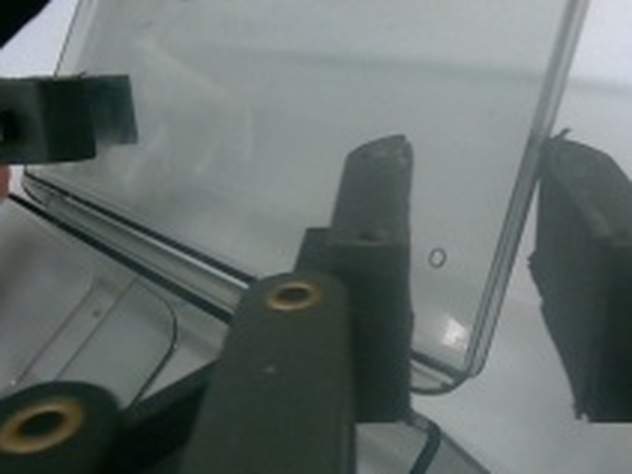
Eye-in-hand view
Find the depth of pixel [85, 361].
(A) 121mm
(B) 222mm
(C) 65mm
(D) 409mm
(B)
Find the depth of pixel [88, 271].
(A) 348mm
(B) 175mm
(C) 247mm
(C)
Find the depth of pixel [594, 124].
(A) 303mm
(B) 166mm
(B)
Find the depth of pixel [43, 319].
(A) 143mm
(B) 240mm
(B)
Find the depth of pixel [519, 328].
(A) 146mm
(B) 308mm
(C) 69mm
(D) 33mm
(A)
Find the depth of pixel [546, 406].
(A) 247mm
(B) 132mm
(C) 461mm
(B)
